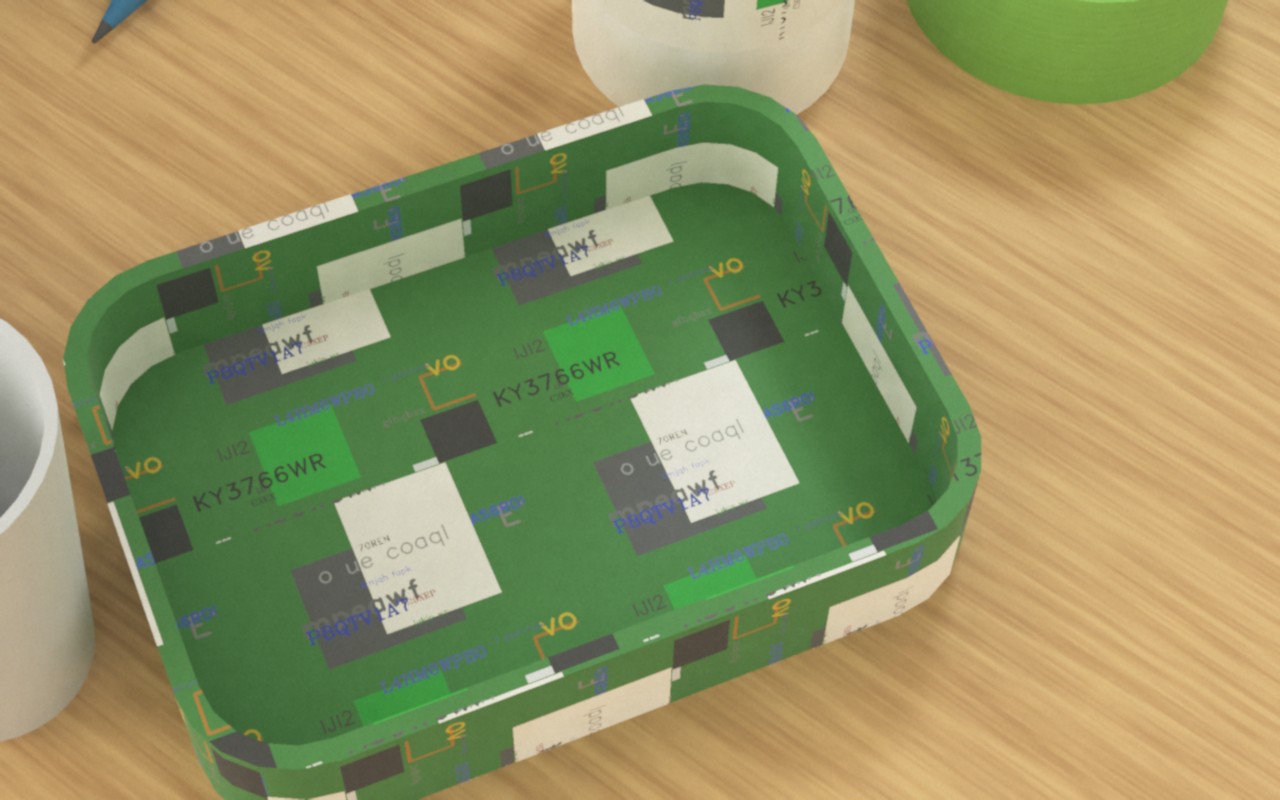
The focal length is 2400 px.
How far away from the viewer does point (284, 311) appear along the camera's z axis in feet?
2.28

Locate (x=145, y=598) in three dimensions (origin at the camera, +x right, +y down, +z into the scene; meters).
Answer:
(-0.125, 0.050, 0.606)

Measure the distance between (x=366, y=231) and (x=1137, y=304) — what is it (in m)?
0.23

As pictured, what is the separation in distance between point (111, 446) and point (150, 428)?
0.158 ft

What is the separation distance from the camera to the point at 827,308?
0.70m

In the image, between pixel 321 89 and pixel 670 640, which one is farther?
pixel 321 89

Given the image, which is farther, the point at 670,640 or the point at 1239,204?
the point at 1239,204

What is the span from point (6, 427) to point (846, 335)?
0.24 meters

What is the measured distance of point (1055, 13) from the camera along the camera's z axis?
2.336 ft

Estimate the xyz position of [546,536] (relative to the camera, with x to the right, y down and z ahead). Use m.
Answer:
(-0.026, 0.038, 0.661)

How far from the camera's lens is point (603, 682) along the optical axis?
0.61m

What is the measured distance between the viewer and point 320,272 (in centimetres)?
68.6

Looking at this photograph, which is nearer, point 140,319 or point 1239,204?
point 140,319

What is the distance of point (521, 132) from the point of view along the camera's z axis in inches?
29.03

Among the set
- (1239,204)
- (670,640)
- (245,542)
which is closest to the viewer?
(670,640)

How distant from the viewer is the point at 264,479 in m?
0.67

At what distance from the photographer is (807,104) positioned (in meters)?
0.74

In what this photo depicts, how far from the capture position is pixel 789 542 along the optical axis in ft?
2.17

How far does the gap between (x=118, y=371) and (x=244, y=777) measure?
0.14 m

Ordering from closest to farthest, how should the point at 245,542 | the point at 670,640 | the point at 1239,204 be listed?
the point at 670,640, the point at 245,542, the point at 1239,204

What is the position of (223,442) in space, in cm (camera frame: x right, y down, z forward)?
(-11.7, 1.2, 67.5)

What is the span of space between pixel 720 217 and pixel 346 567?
15.8cm

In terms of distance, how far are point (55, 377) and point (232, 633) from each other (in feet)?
0.33
